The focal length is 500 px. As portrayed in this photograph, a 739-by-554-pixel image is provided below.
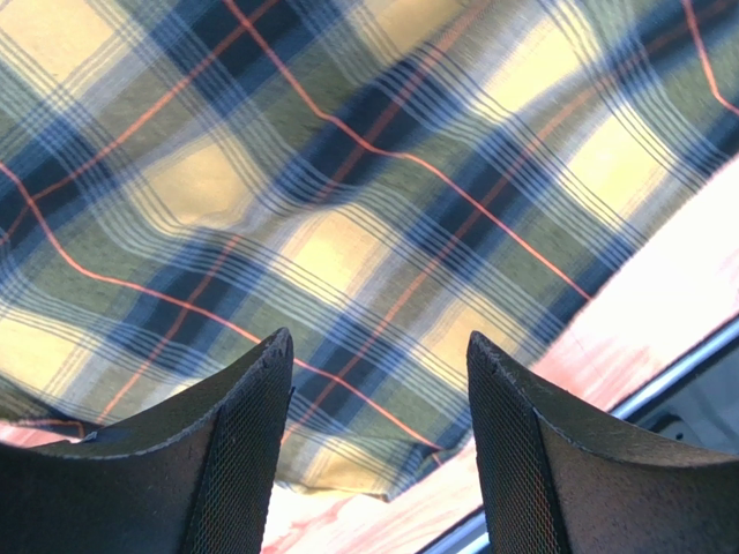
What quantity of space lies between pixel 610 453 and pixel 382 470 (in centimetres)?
29.8

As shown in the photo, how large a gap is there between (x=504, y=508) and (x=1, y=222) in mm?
273

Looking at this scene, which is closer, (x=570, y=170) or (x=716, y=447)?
(x=570, y=170)

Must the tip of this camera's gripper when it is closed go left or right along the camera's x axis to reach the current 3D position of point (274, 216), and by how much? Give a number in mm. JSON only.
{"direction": "left", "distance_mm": 54}

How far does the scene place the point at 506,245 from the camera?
291mm

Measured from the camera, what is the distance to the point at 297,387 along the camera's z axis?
30.9 centimetres

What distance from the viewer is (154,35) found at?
23.3 centimetres

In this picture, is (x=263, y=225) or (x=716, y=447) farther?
(x=716, y=447)

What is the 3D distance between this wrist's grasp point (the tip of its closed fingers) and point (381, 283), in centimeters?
14.3

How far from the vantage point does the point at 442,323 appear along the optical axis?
1.003 feet

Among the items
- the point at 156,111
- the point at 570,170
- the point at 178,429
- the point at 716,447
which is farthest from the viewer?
the point at 716,447

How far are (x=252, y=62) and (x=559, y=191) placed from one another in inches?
7.04

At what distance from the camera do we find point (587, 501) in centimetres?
6.1

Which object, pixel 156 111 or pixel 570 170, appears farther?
pixel 570 170

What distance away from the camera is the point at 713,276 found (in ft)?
1.043

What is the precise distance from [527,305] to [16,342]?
0.296m

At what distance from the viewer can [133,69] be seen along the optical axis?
23.8 centimetres

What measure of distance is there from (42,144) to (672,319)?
0.382 metres

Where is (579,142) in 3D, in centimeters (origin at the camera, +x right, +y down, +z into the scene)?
(11.7, -7.5, 27.4)

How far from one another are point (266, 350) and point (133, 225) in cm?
17.3

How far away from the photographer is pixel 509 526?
0.319 ft

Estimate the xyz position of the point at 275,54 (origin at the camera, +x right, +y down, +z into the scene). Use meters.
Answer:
(-0.045, -0.107, 0.242)

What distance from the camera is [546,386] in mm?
101

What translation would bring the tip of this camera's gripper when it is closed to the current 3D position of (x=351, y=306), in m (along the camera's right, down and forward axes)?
(-0.013, -0.002, 0.145)

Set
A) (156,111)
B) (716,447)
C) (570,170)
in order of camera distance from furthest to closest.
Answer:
(716,447)
(570,170)
(156,111)

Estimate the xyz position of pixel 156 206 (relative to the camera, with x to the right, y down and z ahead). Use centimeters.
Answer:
(-11.0, -3.7, 25.9)

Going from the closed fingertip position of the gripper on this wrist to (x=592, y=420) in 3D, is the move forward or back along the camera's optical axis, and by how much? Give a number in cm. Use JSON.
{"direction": "back", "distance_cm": 6.5}
